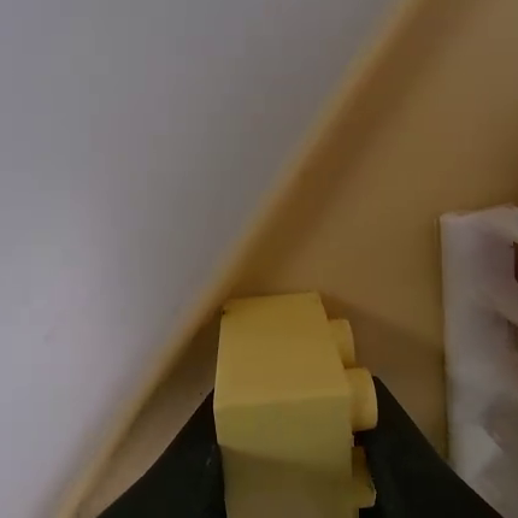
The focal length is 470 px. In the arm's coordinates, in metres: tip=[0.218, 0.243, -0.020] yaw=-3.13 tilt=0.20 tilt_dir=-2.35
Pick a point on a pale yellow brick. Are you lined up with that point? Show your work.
Pale yellow brick: at (282, 422)
Going straight down, the gripper lands at: (294, 403)
Offset right in the image ≈ -0.005 m
Offset up in the image ≈ 0.018 m (measured parallel to the ground, though from here the point appears below the landing spot)
Image right, in the arm's axes = (cos(yaw), sin(yaw)) = (cos(-3.13), sin(-3.13)) = (-1.000, -0.012)
Image up, in the arm's axes = (-sin(yaw), cos(yaw)) = (0.012, -1.000)
Move = offset right × image right + offset up × image up = -0.005 × (-1.000, -0.012) + 0.018 × (0.012, -1.000) = (0.005, -0.018) m
Goal = tip + move = (0.218, 0.243) + (0.005, -0.018) = (0.223, 0.225) m
Length of the move = √(0.005² + (-0.018)²) = 0.019 m
Lined up (within 0.02 m)? 0.019 < 0.02, so yes
